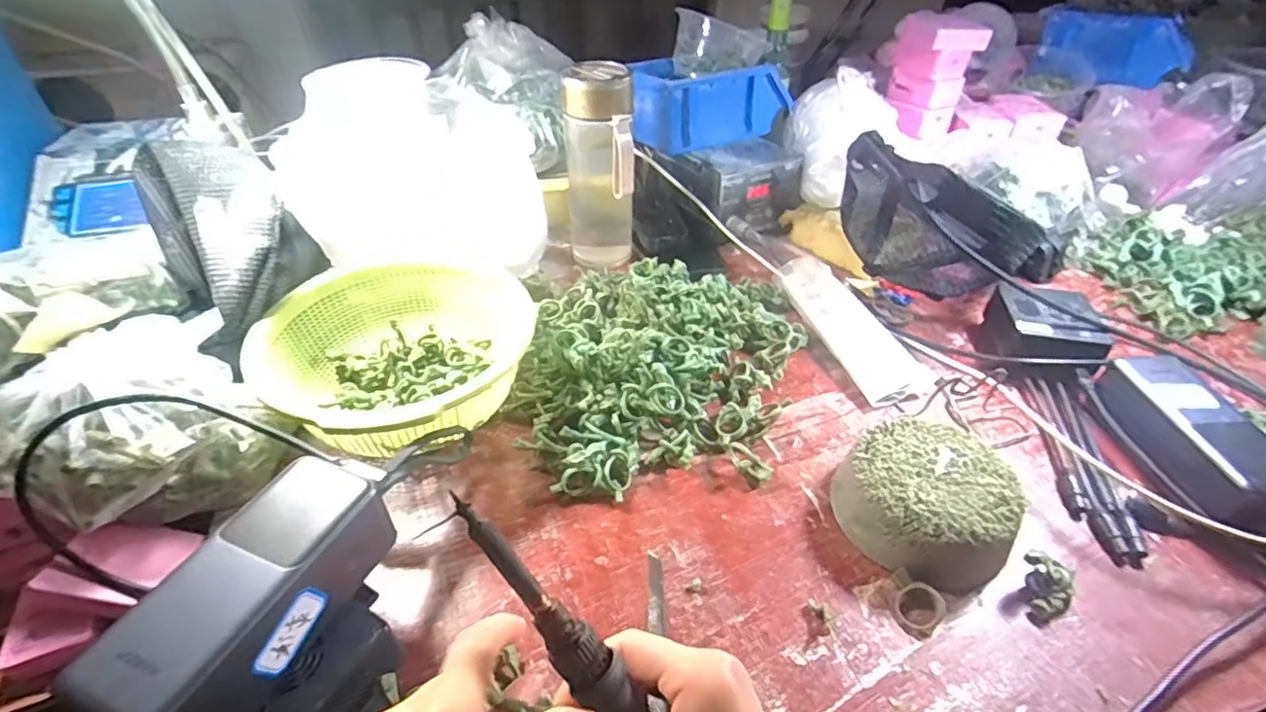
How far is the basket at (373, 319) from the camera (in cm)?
45.2
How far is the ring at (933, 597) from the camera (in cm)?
34.9
